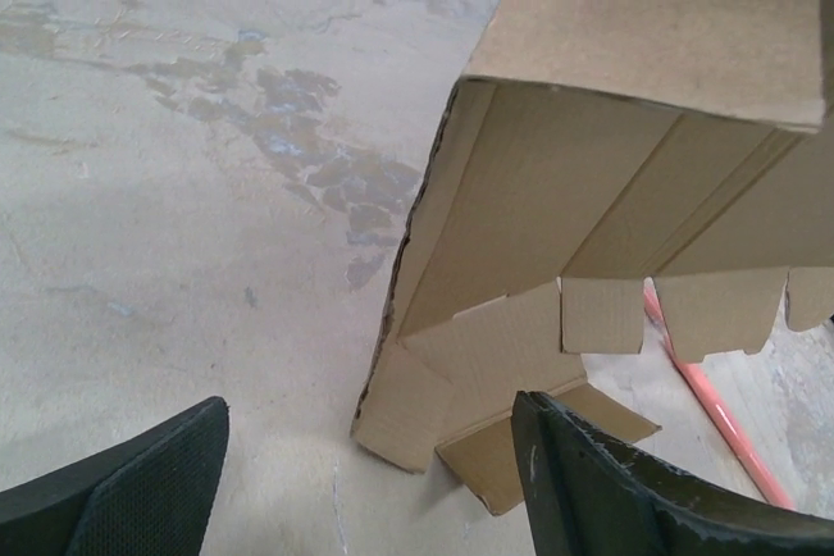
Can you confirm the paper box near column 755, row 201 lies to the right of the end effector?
Yes
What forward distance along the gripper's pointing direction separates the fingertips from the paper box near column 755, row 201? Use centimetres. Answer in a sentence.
To be level with the paper box near column 755, row 201, the gripper must still advance 9.8 centimetres.
